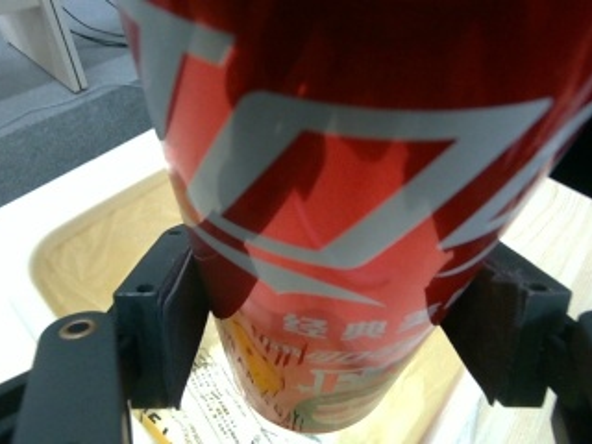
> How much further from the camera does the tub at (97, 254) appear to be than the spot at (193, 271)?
Approx. 9.3 centimeters.
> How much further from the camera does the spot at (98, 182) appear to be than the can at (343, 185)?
Approx. 32.5 centimeters.
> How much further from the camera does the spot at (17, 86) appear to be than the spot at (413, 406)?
Approx. 120.1 centimeters.
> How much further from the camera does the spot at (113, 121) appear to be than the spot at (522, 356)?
Approx. 132.1 centimeters.
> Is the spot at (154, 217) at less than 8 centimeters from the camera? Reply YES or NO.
NO.
